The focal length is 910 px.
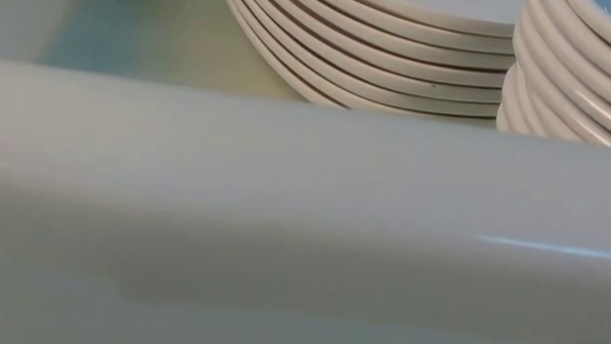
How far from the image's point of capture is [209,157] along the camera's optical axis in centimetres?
11.2

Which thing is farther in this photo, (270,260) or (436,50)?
(436,50)

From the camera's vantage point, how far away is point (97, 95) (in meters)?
0.120

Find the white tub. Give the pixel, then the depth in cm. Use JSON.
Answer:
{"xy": [145, 321], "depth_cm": 15.4}

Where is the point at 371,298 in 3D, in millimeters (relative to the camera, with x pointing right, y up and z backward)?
(8, -15, -110)

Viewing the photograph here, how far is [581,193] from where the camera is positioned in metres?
0.113

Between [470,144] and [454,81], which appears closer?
[470,144]

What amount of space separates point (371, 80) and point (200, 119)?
222 millimetres

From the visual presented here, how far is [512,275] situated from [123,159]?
0.048 metres

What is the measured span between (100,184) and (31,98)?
0.74 inches

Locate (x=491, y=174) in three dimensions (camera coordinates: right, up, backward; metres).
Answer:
(0.023, 0.000, -0.114)

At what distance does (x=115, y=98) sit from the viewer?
0.394 feet

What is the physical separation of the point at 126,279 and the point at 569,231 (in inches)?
2.12

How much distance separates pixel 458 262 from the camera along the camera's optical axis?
10.6 centimetres

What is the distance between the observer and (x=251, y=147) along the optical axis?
4.50 inches

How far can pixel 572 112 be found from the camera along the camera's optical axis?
20.8 cm

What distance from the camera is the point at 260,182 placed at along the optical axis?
0.110 m
